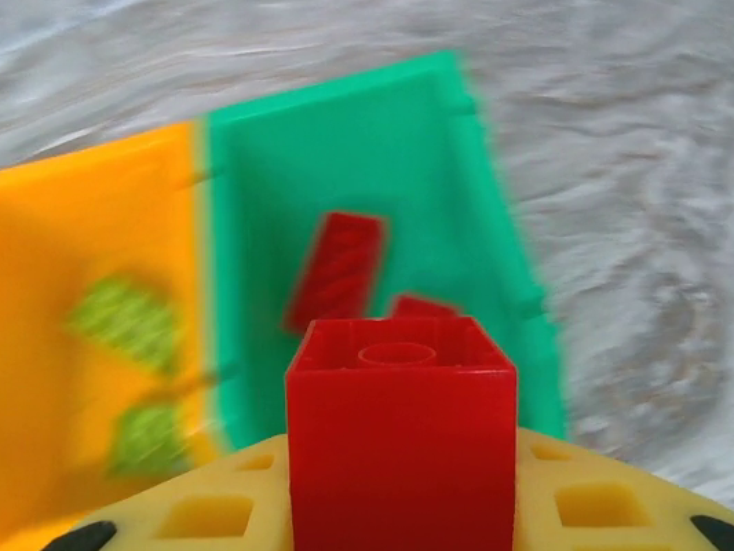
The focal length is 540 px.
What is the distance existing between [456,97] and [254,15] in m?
0.228

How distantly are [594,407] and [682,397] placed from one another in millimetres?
38

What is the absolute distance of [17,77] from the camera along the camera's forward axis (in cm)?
40.9

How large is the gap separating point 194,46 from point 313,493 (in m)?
0.390

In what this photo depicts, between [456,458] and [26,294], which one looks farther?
[26,294]

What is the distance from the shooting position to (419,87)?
23.6 cm

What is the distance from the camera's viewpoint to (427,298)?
0.885 ft

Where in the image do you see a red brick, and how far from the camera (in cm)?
(400, 456), 6.0 cm

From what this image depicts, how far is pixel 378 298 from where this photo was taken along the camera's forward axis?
0.275 m

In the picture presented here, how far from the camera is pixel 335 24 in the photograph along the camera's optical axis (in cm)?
36.3

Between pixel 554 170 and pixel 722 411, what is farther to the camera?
pixel 554 170

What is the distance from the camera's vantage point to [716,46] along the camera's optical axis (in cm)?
29.4

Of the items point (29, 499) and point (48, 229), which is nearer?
point (29, 499)

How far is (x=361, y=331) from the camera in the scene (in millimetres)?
82

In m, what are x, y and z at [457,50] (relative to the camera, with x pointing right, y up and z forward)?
(0.057, 0.142, 0.332)

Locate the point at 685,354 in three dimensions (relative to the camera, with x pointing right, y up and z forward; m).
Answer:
(0.145, -0.036, 0.238)

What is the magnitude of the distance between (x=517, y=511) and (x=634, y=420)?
7.78 inches

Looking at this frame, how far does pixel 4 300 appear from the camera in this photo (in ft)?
0.851
